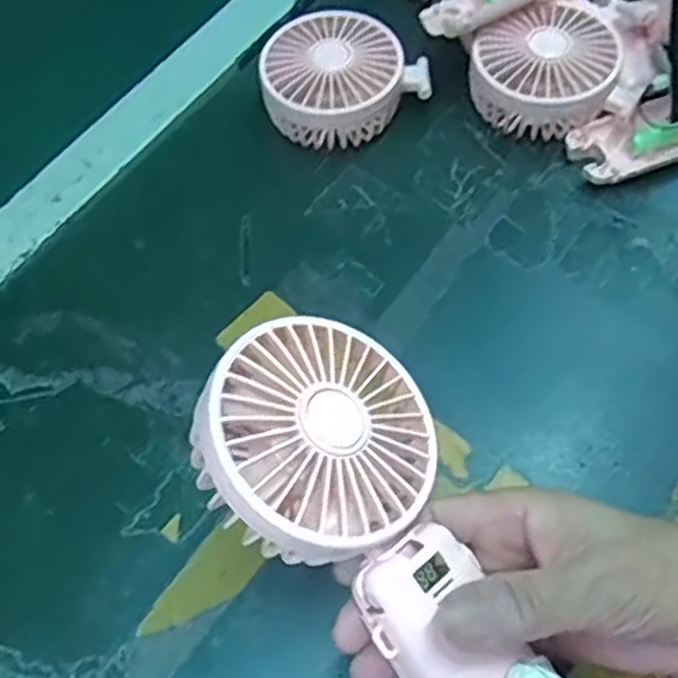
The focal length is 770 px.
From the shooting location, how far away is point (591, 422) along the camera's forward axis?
1.317 feet

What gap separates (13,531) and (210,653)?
4.71 inches

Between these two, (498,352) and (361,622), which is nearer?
(361,622)

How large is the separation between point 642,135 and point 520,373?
0.173 m

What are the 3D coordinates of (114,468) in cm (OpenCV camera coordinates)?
(-11.7, 6.7, 39.7)

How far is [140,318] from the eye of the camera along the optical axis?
44.3 centimetres

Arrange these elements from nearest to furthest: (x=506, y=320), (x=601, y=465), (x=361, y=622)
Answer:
(x=361, y=622) < (x=601, y=465) < (x=506, y=320)

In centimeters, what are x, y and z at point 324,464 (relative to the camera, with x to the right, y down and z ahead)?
(-0.5, 4.2, 25.9)

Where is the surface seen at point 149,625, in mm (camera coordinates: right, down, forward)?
(-89, 135, 358)

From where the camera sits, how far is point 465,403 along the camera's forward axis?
16.02 inches

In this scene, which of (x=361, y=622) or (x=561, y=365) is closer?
(x=361, y=622)

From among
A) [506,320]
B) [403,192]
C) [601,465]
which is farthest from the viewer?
[403,192]

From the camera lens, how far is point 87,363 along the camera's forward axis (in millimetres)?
428

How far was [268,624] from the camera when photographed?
35.7cm

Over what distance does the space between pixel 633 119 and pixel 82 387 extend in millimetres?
357

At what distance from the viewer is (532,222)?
1.533 feet

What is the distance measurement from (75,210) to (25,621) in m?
0.244

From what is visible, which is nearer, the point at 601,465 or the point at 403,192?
the point at 601,465

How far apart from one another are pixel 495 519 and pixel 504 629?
46 millimetres

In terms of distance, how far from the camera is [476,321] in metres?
0.429

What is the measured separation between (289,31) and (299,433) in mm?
328

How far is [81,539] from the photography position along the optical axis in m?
0.378

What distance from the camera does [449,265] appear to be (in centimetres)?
45.1
